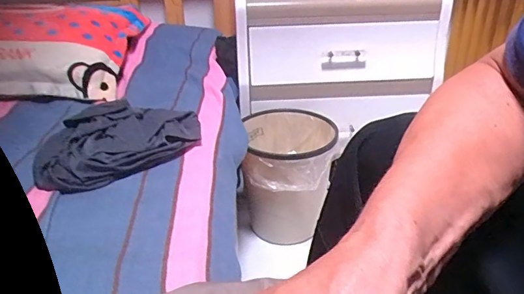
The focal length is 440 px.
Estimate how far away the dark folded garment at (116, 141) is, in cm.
72.4
